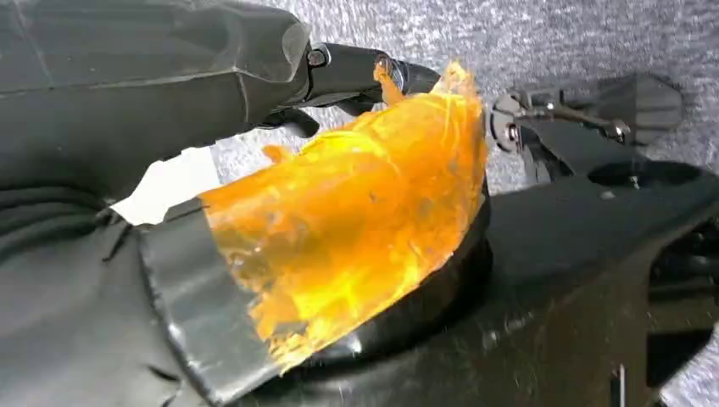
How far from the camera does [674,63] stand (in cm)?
42.9

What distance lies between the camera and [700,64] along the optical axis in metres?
0.416

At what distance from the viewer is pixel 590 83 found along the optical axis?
1.598ft

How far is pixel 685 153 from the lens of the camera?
0.458 m

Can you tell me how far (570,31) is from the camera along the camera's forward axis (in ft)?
1.574

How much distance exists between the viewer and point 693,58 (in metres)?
0.417

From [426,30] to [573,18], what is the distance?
0.218 m

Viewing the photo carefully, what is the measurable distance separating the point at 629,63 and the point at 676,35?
0.049 meters

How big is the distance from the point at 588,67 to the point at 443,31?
221 mm

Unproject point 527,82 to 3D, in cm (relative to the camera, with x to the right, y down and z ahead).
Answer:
(24.1, -18.3, 53.7)

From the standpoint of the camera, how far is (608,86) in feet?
1.562

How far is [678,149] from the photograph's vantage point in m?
0.461

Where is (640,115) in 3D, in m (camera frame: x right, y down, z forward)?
(0.358, -0.117, 0.467)

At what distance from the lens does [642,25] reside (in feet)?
1.420

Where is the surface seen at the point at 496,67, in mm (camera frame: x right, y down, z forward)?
(201, -213, 556)
